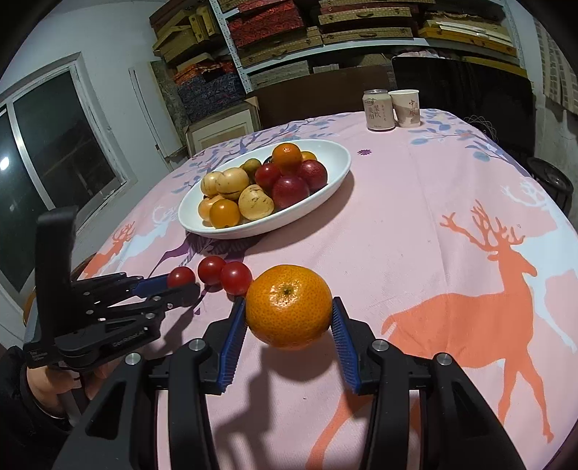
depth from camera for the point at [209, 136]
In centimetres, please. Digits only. 145.3
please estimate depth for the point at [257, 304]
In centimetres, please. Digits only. 10.4
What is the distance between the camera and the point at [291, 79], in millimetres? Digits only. 1139
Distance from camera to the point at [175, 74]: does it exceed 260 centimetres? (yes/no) No
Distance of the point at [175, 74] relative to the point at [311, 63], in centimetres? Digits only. 110.4
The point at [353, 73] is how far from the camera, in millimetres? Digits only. 1008
